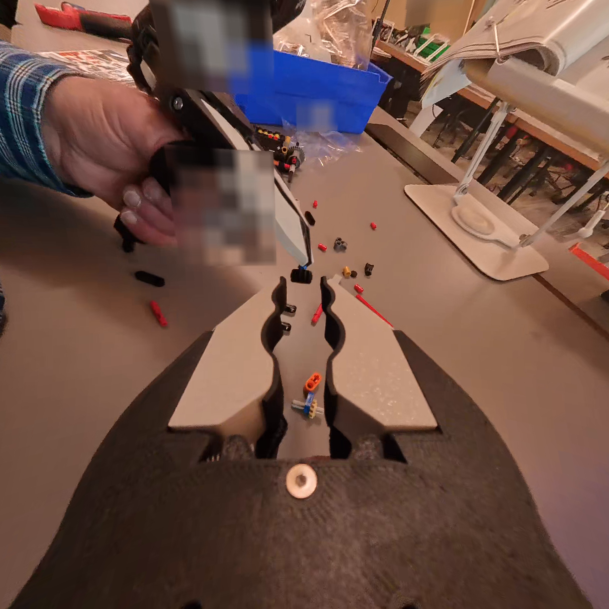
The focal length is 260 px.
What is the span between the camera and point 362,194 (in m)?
0.40

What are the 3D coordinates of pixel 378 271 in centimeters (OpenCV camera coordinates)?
(8.7, -3.9, 30.0)

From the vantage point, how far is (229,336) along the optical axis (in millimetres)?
90

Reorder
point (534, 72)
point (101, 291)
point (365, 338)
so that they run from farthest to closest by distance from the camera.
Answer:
1. point (534, 72)
2. point (101, 291)
3. point (365, 338)

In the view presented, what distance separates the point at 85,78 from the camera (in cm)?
15.9

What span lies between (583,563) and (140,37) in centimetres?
42.7

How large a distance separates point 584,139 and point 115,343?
0.49 meters

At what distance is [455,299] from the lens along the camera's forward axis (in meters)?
0.30

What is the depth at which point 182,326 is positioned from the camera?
0.660ft

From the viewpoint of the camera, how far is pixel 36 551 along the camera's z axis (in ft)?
0.39

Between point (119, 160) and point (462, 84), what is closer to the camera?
point (119, 160)

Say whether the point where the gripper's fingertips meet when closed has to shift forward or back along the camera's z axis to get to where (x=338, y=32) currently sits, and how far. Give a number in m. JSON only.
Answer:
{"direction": "forward", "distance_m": 0.292}

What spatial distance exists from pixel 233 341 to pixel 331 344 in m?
0.04

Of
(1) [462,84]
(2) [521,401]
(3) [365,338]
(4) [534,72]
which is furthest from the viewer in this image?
(1) [462,84]

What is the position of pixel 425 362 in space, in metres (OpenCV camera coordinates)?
(0.038, 0.018, 0.081)

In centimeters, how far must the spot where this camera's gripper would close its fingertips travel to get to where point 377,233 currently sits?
23.3

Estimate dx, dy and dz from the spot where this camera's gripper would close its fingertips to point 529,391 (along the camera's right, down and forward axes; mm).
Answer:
(218, 99, 96)

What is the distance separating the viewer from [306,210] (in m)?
0.34

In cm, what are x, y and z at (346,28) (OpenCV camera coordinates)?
(7.4, -48.4, 44.7)

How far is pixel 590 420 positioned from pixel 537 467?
9.9 centimetres

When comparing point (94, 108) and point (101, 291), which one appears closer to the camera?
point (94, 108)

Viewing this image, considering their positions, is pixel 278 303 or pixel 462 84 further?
pixel 462 84

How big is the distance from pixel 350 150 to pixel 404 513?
554 mm

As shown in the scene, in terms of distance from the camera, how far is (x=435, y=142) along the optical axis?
295.4 centimetres

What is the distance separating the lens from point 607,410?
25.9 centimetres

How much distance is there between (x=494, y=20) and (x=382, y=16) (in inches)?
83.56

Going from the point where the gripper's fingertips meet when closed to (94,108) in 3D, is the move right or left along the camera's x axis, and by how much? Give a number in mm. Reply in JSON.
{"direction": "left", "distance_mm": 125}
